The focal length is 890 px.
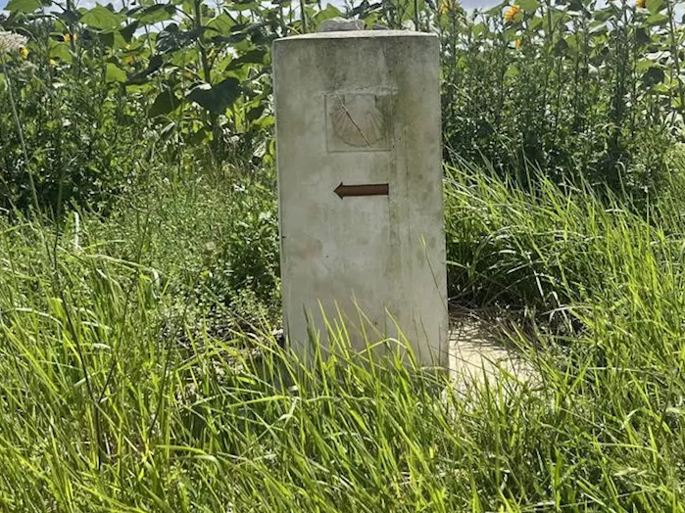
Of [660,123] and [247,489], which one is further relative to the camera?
[660,123]

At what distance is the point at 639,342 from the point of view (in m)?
2.35

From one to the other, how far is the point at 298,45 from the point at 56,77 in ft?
11.5

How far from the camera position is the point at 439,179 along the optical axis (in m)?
2.65

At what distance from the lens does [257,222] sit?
3.55 m

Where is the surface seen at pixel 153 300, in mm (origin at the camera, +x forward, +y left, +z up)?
(2726, 583, -132)

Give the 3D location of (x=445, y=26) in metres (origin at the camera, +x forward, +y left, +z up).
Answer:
(6.07, -0.71, 1.60)

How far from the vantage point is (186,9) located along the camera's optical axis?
19.0ft

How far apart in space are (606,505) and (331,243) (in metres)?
1.15

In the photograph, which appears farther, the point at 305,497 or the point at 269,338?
the point at 269,338

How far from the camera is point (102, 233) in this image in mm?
3572

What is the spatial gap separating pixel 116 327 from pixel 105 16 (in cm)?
402

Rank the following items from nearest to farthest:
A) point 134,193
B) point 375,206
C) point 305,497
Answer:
1. point 305,497
2. point 375,206
3. point 134,193

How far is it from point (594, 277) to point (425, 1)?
3919 millimetres

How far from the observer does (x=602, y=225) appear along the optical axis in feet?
11.7

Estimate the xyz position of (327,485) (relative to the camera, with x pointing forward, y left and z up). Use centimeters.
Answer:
(180, 3, -45)

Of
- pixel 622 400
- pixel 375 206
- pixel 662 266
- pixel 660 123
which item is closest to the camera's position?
pixel 622 400

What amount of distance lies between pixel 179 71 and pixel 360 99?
12.7 ft

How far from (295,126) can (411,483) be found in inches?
44.1

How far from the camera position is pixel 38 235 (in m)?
3.09

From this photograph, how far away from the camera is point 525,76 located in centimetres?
474

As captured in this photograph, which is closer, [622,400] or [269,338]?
[622,400]

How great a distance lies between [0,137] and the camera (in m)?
4.27
